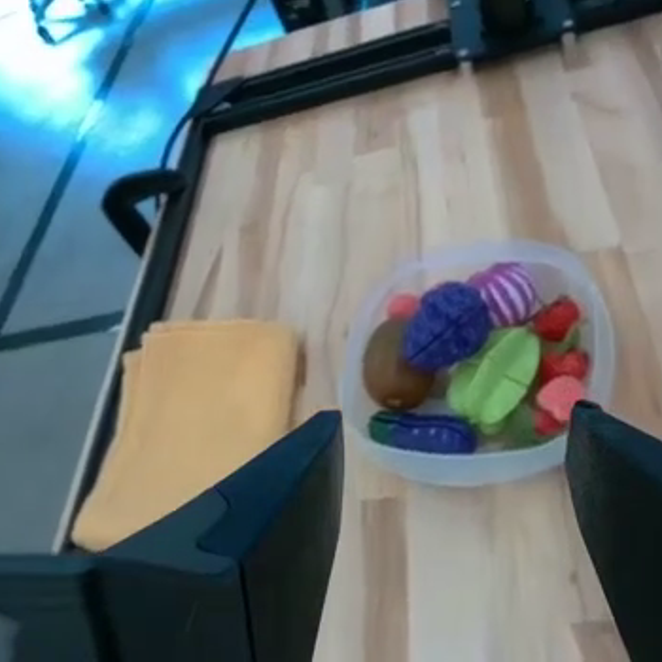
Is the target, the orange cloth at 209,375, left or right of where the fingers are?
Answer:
left
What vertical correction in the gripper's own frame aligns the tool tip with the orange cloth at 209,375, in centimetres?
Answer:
13.8 centimetres down
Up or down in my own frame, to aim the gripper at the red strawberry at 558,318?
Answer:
down
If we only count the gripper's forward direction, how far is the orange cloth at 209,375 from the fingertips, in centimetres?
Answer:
33.0 centimetres
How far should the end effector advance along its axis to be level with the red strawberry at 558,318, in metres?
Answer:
0.286 metres
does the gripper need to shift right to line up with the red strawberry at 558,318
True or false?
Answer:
true
